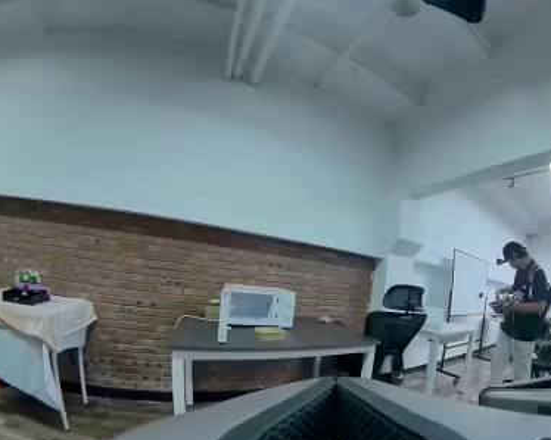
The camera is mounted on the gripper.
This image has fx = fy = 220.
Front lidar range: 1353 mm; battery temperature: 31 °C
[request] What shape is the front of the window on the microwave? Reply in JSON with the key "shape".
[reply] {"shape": "rectangular"}
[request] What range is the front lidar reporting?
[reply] The front lidar is reporting 1353 mm.
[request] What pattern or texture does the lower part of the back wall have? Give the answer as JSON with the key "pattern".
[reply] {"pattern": "brick"}
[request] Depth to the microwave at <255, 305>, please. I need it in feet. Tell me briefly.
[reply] 4.7 feet from the camera.
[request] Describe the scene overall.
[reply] This is an indoor room with pale upper walls, a brick lower wall and pipes near the ceiling. A dark-topped table against the wall holds a white microwave, with a cloth-covered table to the left and a black office chair to the right. On the far right, a person in a cap stands near a whiteboard, looking down at something in their hands.
